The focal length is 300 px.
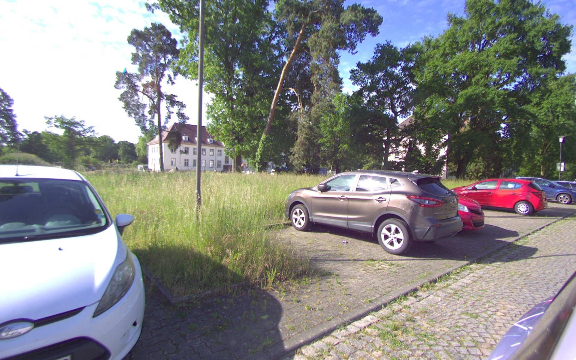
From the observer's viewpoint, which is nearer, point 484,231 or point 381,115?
point 484,231

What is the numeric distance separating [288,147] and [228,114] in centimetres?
748

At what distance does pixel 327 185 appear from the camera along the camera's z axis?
7165mm

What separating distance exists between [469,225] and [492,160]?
2270 inches

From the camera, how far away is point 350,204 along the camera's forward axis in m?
6.54

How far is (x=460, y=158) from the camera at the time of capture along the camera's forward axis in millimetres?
43145

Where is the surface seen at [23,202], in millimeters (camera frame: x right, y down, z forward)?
(-3449, 331, 3939)

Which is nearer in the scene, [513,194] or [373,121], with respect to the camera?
[513,194]

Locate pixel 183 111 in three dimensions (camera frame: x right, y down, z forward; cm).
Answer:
(-1502, -929, 4431)

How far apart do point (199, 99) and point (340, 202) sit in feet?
12.1

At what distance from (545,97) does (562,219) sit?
42.4 m

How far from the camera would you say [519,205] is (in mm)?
12625

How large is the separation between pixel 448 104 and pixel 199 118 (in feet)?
152

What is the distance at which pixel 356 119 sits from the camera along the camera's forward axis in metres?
34.4

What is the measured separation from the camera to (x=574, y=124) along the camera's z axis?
58017 mm

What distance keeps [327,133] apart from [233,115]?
1039 inches

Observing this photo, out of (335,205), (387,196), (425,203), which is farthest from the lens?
(335,205)

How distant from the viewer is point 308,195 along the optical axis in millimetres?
7516

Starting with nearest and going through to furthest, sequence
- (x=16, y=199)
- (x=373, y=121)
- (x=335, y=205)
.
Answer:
(x=16, y=199), (x=335, y=205), (x=373, y=121)

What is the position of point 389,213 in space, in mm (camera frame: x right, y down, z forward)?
(2173, 738, 6129)

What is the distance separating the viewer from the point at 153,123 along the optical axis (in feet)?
148

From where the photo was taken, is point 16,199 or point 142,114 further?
point 142,114

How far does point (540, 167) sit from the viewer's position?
214ft
